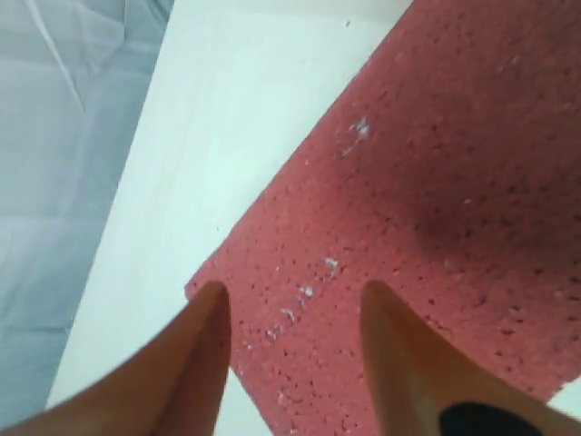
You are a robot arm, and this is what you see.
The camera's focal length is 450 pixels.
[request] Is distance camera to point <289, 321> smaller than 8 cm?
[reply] No.
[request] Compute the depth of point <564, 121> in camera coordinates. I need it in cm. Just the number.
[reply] 13.7
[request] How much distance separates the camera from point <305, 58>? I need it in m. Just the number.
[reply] 0.251
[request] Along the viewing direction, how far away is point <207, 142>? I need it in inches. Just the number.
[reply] 11.1
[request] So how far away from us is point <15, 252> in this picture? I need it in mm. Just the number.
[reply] 324
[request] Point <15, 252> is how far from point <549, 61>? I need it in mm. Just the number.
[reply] 342
